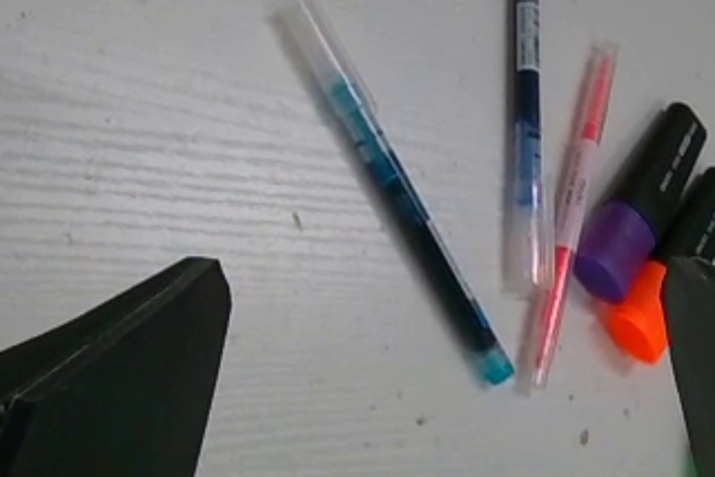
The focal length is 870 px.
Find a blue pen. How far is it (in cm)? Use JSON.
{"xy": [304, 21], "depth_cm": 28.3}
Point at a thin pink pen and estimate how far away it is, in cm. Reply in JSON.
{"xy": [595, 90], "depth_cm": 35.9}
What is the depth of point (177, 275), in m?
0.132
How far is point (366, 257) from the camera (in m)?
0.275
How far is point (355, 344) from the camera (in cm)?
26.4
